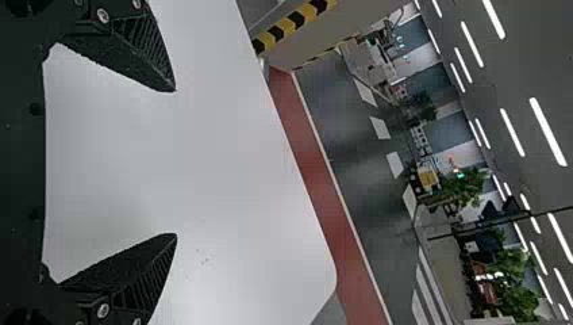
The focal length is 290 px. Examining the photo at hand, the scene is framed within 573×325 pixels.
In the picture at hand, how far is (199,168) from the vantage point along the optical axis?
1.072 ft

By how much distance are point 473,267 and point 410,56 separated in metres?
8.537

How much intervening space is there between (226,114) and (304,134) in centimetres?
256.4

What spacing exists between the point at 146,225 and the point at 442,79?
13853 mm

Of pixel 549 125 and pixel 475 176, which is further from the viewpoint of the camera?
pixel 475 176

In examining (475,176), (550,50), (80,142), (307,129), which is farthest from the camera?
(475,176)

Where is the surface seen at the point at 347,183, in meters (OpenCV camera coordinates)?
(0.683, 0.265, 3.518)

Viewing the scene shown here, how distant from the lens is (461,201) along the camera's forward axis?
781.0cm

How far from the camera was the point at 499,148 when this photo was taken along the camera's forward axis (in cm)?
875.0

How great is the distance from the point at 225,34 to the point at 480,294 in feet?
35.795

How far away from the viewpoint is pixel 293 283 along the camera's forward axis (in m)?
0.391

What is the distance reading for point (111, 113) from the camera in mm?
260

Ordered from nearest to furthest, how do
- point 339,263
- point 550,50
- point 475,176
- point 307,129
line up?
point 339,263 → point 307,129 → point 550,50 → point 475,176

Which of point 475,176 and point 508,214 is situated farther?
point 475,176

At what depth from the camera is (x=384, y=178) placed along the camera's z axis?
5.415 meters

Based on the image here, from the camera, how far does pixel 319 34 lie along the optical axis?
2.478 metres

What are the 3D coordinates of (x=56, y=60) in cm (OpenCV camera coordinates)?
(-19.0, -8.2, 23.5)

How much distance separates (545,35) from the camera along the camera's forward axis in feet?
12.456

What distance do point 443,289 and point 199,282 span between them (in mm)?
7030

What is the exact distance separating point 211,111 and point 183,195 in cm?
13.3

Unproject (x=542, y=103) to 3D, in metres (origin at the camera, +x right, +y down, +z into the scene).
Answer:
(4.071, -0.932, 4.703)

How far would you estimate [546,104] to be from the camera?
4578mm

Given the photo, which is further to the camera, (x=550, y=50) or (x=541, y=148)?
(x=541, y=148)
